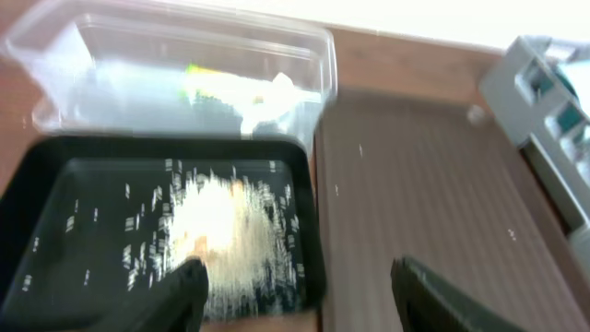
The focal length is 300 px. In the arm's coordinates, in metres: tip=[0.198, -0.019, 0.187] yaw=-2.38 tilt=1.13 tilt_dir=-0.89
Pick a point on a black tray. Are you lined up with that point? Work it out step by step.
Black tray: pixel (55, 203)
Where the gripper would land if lowered straight down: below the picture
Error right in the picture ≈ -0.204 m
Error up in the picture ≈ 0.115 m
Picture right, in the arm's axes = (cos(yaw), sin(yaw)) = (cos(-2.38), sin(-2.38)) = (-0.724, -0.690)
Picture up, in the arm's axes = (-sin(yaw), cos(yaw)) = (0.690, -0.724)
Move = error right × picture right + error up × picture up = -0.204 × (-0.724, -0.690) + 0.115 × (0.690, -0.724) = (0.227, 0.057) m
Goal = tip + move = (0.198, -0.019) + (0.227, 0.057) = (0.425, 0.038) m
Length of the move = √(0.227² + 0.057²) = 0.234 m
Lined up (within 0.02 m)? 0.234 ≥ 0.02, so no
